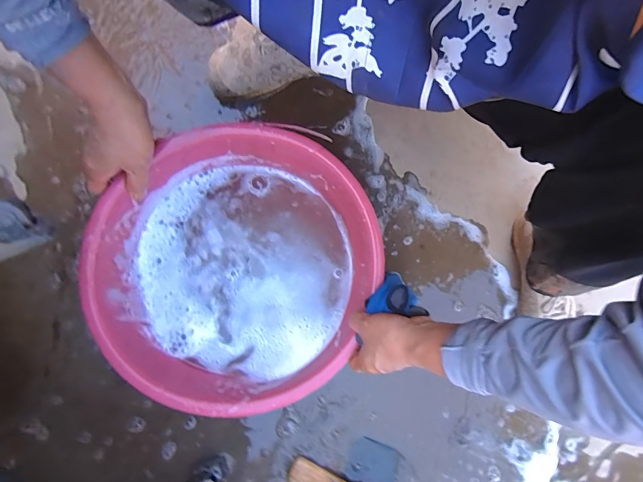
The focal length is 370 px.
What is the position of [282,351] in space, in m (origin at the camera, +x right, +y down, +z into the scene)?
(-0.050, 0.146, 0.493)

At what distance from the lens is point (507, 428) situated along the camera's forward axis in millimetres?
572

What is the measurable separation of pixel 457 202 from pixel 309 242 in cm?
27.1

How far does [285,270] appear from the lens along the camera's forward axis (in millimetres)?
518

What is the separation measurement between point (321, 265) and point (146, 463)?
38.0 cm

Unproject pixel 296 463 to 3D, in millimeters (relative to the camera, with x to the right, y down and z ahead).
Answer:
(-35, 334, 557)

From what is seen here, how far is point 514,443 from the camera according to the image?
57.2 cm

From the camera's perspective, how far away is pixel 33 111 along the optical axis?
0.600m

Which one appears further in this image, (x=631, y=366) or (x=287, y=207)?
(x=287, y=207)

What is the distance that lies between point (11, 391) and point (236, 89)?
53.9cm

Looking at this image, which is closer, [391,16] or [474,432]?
[391,16]

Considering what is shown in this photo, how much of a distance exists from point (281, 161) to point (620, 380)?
0.434 meters

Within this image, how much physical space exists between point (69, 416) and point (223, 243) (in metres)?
0.331

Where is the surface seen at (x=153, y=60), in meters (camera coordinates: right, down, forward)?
(-0.261, -0.286, 0.610)

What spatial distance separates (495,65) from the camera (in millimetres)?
194

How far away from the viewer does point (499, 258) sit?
1.976ft

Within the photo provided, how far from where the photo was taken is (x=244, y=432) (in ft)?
1.865

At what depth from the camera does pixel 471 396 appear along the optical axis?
577mm

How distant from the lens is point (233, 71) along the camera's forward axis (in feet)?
1.881

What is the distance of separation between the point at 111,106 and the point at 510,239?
591mm

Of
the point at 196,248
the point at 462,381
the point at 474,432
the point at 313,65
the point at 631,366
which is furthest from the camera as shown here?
the point at 474,432

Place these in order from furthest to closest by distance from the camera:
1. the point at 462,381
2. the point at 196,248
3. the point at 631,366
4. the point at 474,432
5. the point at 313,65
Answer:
the point at 474,432 → the point at 196,248 → the point at 462,381 → the point at 313,65 → the point at 631,366

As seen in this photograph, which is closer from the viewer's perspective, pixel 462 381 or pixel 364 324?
pixel 462 381
